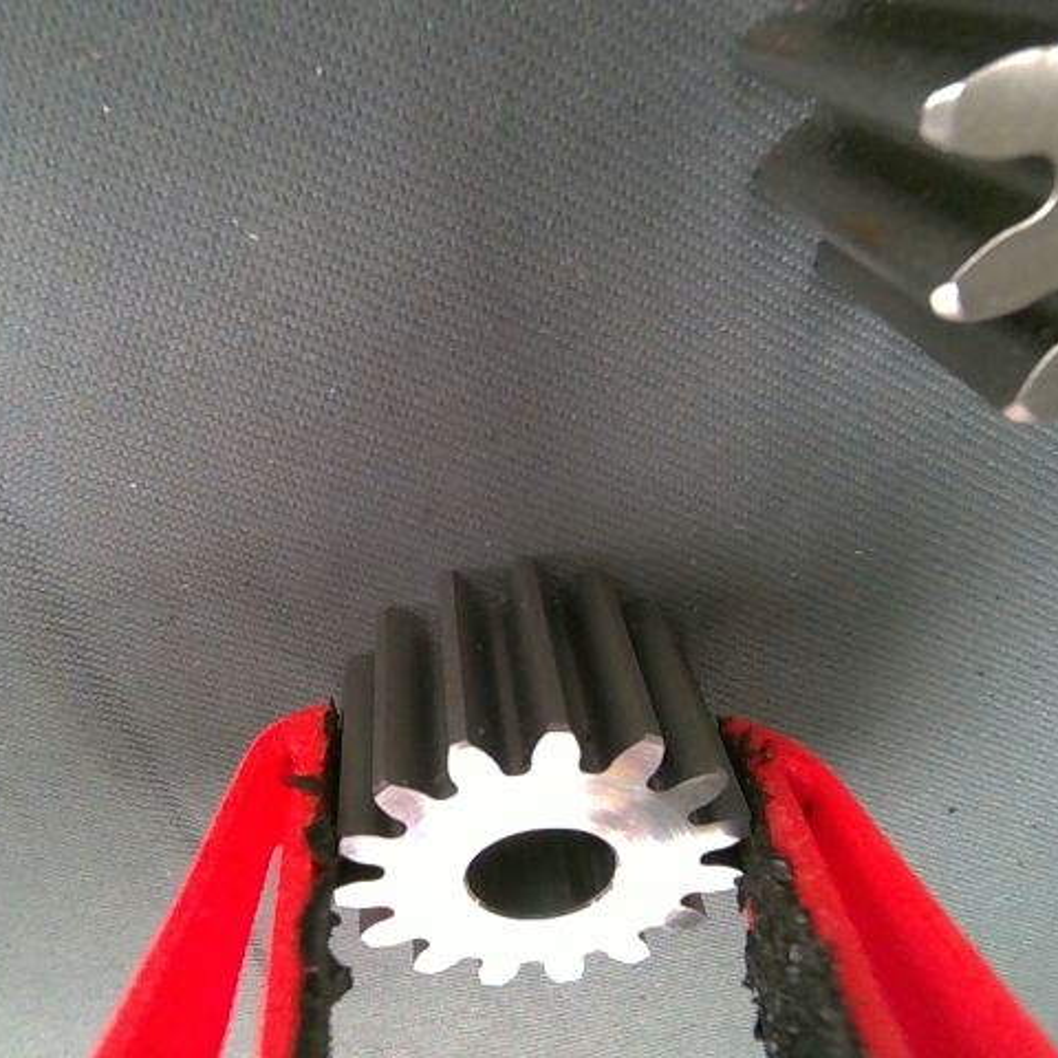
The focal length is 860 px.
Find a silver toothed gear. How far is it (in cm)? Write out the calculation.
Location: (543, 799)
Edge pixels: (341, 769), (733, 778)
Apparent size = sqrt((733 - 341)**2 + (778 - 769)**2) = 392 px
Physical size ~ 3.7 cm
Distance from the camera = focal length * physical size / apparent size = 860 * 3.7 / 392 = 8.1 cm
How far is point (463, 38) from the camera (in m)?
0.066
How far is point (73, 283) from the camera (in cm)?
7.5
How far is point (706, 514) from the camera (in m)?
0.094
